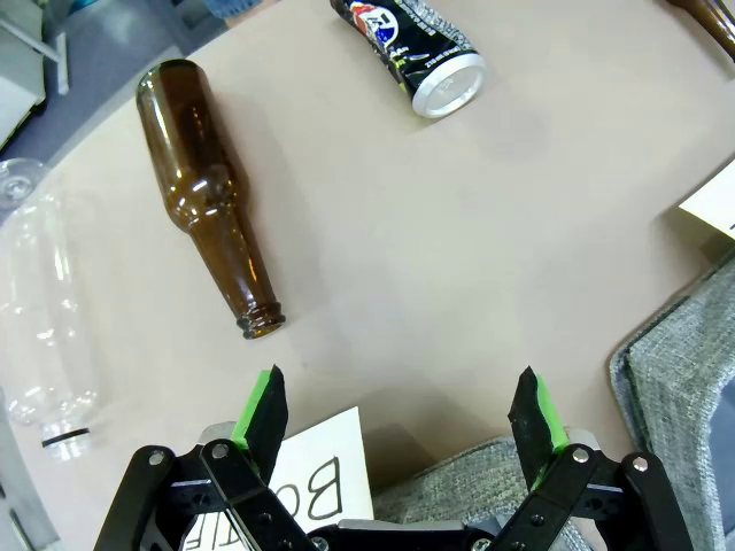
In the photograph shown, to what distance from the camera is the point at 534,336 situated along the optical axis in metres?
0.23

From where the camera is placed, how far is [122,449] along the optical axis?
25.8cm

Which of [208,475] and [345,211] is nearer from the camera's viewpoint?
[208,475]

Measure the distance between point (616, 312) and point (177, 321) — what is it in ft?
0.92

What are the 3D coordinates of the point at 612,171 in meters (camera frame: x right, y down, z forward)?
(0.155, -0.069, 0.225)

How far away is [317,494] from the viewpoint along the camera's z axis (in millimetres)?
181

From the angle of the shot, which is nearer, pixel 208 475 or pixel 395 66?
pixel 208 475

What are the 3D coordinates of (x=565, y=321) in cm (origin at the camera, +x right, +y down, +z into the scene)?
(11.5, 2.3, 22.3)

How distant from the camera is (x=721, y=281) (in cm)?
17.2

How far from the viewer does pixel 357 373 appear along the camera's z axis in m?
0.24

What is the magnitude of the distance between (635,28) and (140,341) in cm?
43.7

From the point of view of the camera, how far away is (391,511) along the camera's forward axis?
0.19m

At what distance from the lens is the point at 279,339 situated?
0.25 m

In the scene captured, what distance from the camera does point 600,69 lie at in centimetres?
23.1

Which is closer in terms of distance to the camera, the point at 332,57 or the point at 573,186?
the point at 573,186

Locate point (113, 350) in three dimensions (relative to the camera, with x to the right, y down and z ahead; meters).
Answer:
(-0.188, 0.051, 0.266)

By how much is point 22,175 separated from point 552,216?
1.405 ft

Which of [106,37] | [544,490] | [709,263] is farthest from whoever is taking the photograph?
[106,37]

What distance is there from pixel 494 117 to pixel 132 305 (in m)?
0.28

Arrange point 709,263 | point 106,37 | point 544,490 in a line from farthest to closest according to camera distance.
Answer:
point 106,37 > point 709,263 > point 544,490

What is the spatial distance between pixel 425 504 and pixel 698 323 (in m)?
0.17

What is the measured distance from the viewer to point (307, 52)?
264 millimetres

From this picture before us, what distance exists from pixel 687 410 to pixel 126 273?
343mm
